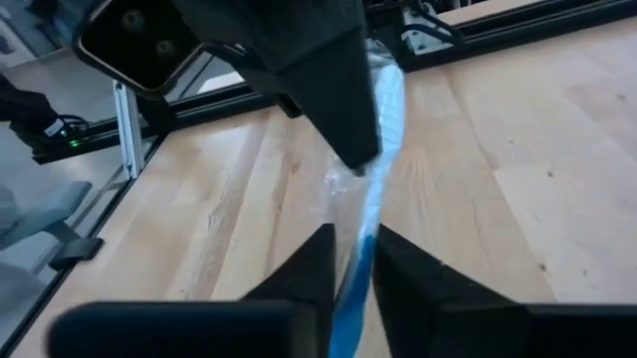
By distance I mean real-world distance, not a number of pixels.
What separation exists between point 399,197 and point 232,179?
19.2 centimetres

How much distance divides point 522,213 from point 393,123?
0.602 ft

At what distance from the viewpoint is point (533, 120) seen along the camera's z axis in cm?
29.3

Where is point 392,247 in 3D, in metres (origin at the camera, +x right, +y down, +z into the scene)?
(0.019, 0.017, 0.084)

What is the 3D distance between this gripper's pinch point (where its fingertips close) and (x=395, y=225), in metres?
0.153

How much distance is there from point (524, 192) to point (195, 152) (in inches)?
15.20

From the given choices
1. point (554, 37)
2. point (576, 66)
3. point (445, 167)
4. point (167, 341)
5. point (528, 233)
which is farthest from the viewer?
point (554, 37)

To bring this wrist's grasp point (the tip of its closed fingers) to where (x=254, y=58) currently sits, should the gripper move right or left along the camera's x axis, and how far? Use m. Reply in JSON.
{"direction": "left", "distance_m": 0.037}

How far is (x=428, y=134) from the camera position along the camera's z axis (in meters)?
0.323

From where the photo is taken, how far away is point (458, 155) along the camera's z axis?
28.9 centimetres

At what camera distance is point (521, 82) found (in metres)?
0.342

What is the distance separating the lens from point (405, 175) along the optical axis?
29.1 centimetres

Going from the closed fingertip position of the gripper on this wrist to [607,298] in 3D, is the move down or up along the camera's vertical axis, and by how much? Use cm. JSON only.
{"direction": "down", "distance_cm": 4.7}

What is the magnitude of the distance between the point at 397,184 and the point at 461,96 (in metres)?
0.146

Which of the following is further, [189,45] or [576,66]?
[576,66]

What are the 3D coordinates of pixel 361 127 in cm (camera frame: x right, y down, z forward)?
(1.2, -1.5, 9.2)

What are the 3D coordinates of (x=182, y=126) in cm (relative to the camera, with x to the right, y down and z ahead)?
(-22.0, -8.6, 51.1)

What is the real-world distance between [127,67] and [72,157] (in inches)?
22.72

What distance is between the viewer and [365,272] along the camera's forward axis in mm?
93

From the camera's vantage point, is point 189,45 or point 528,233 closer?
point 189,45

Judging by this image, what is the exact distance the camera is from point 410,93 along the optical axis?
39.0 cm

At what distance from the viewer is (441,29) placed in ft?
1.371

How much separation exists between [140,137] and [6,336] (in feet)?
0.881

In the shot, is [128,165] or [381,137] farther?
[128,165]

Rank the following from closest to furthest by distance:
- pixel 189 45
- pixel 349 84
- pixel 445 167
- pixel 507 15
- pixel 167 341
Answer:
pixel 167 341, pixel 349 84, pixel 189 45, pixel 445 167, pixel 507 15

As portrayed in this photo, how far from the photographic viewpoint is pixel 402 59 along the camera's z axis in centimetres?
42.2

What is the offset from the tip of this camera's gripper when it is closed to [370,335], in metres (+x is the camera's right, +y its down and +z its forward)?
(0.021, 0.078, 0.089)
